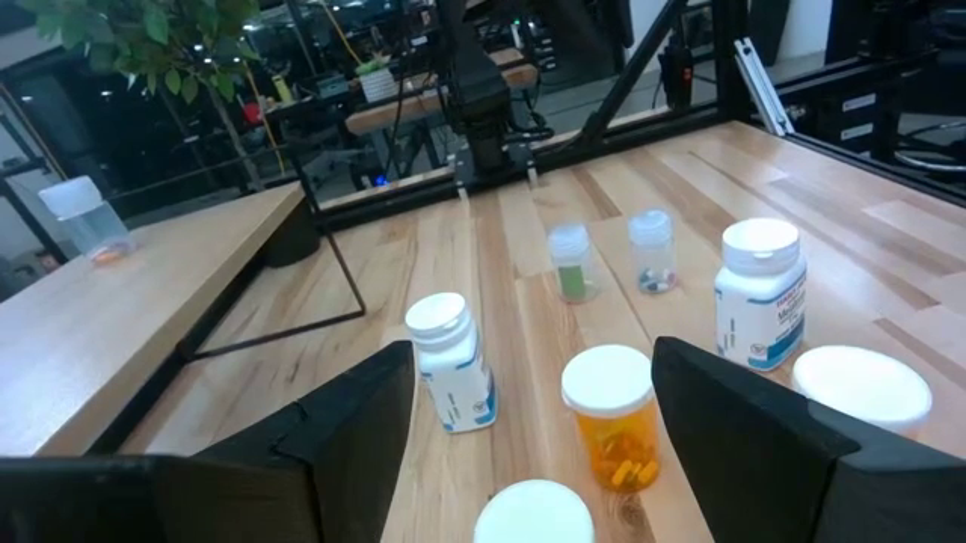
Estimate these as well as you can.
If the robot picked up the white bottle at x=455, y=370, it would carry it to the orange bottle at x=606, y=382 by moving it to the right in the frame.
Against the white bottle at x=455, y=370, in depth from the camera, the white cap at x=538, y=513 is closer.
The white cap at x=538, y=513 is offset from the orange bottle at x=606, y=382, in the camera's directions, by 0.04 m to the left, 0.04 m down and 0.05 m back.
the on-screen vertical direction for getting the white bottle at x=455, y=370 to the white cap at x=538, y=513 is down
